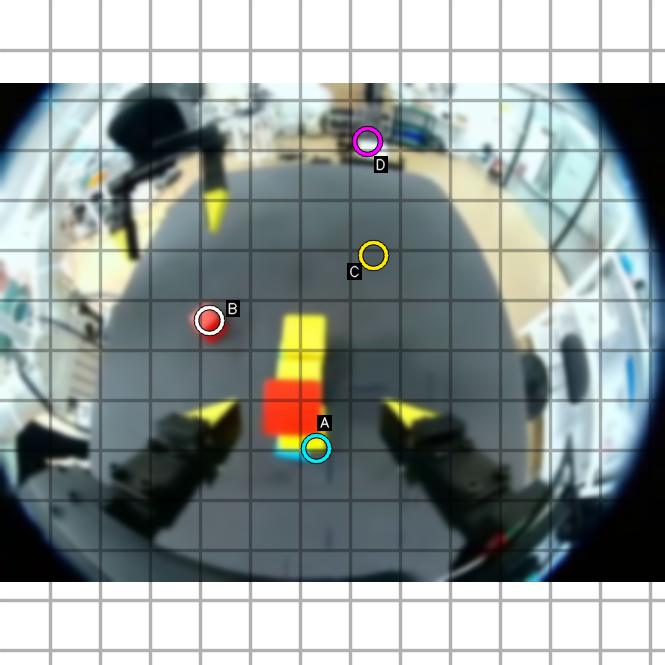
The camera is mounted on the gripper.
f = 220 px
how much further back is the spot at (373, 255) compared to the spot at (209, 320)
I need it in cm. about 7.8 cm
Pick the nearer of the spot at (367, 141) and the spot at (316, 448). the spot at (316, 448)
